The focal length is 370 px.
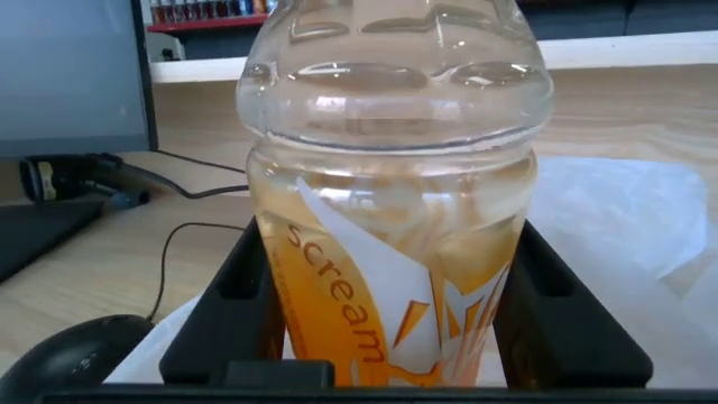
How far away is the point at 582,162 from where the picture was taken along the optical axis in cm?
31.7

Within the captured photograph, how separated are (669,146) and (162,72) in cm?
43.2

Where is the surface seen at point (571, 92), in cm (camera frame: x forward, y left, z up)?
(29.6, -17.1, 8.7)

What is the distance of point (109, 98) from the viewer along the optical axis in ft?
0.955

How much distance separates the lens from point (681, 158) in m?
0.294

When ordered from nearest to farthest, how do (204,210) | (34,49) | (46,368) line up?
(46,368) → (34,49) → (204,210)

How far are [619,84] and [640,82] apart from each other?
13 millimetres

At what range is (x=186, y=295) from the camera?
0.880ft

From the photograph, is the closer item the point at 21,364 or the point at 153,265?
the point at 21,364

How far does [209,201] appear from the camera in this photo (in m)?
0.415

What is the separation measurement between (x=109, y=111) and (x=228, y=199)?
0.150 metres

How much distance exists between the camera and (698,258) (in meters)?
0.259

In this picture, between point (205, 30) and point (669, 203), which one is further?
point (205, 30)

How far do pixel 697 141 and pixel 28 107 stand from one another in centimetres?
52.0

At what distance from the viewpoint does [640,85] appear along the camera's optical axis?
11.06 inches

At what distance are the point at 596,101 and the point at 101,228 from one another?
1.600ft

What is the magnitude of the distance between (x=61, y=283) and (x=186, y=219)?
0.117 metres

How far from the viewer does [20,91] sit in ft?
0.914

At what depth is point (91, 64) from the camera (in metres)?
0.282

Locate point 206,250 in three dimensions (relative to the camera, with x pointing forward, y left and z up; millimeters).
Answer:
(322, 135, -44)

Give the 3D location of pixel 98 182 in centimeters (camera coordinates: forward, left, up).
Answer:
(46.0, 33.1, 2.3)

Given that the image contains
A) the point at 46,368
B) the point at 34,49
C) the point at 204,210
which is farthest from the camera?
the point at 204,210
